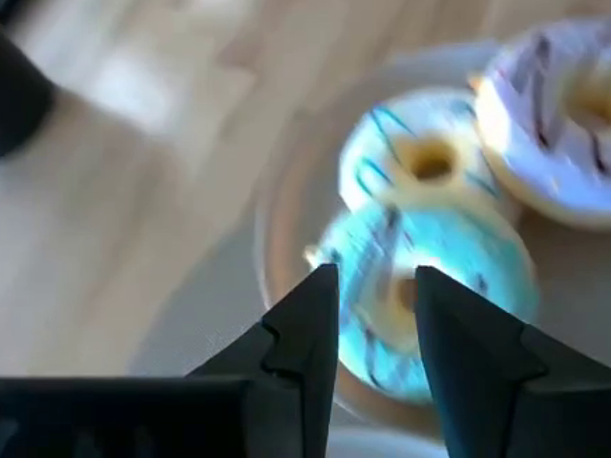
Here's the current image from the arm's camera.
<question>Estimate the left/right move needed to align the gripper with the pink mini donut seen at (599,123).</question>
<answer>right by 3.3 inches</answer>
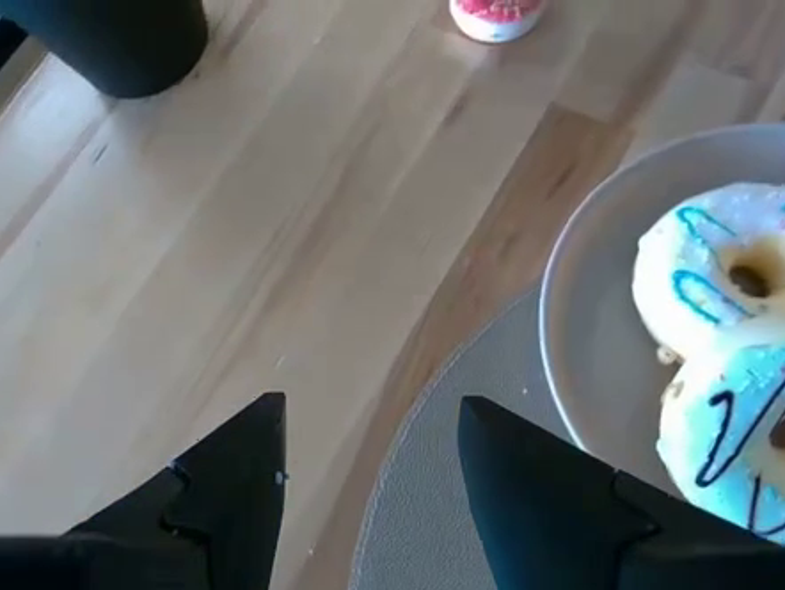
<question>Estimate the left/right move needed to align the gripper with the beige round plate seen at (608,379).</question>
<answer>right by 4.3 inches</answer>
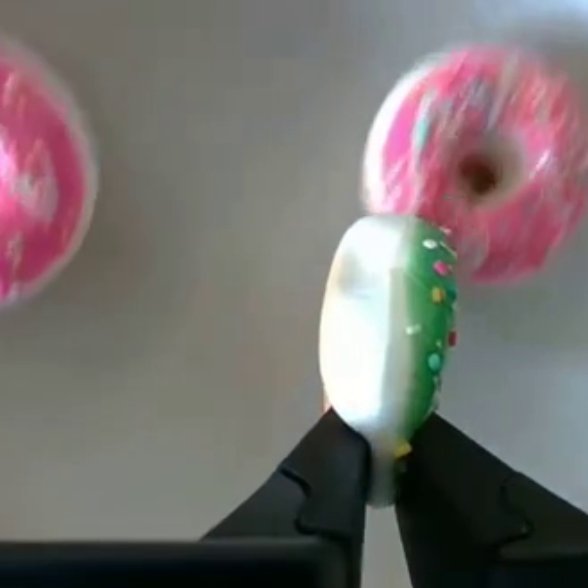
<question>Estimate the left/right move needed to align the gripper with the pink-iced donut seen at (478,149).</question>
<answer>right by 0.8 inches</answer>
